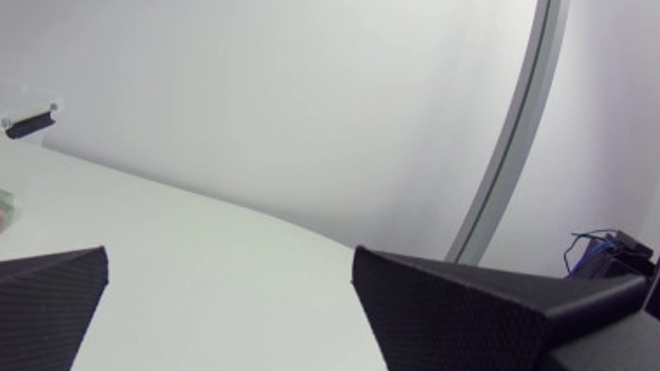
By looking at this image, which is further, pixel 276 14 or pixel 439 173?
pixel 439 173

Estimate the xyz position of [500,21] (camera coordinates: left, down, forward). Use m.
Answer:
(-0.451, -0.390, 0.876)

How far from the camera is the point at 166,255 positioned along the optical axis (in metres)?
0.518

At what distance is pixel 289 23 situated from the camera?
74.0cm

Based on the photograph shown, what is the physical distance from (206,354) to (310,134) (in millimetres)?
545

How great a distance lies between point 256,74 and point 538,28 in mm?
576

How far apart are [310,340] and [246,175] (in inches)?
17.26

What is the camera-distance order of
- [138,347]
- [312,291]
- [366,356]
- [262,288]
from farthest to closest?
[312,291] → [262,288] → [366,356] → [138,347]

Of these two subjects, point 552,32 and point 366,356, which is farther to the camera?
point 552,32

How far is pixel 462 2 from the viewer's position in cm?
83.1

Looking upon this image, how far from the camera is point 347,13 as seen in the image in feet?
2.510

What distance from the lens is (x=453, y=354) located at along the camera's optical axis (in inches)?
2.62

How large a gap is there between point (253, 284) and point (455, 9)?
28.99 inches

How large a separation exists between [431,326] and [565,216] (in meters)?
1.312

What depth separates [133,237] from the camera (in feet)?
1.700

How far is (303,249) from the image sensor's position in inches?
28.61

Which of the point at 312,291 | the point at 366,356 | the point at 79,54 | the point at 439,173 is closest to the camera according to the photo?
the point at 366,356

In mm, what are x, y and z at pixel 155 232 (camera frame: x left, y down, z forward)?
(263, 76, 562)

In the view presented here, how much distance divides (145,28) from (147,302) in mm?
530

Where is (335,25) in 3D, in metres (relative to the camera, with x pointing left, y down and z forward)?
(-0.021, -0.324, 0.767)

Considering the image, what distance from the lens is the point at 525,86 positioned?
0.680m

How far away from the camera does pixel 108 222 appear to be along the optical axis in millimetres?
527

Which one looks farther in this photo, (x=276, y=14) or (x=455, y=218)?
(x=455, y=218)
